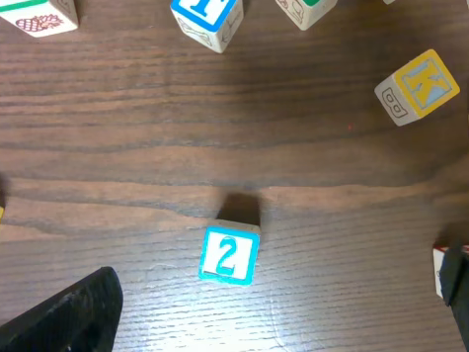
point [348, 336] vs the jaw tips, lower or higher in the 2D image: lower
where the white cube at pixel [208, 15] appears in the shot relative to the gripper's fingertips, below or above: above
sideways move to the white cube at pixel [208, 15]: 4 cm left
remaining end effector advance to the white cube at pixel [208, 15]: 12 cm
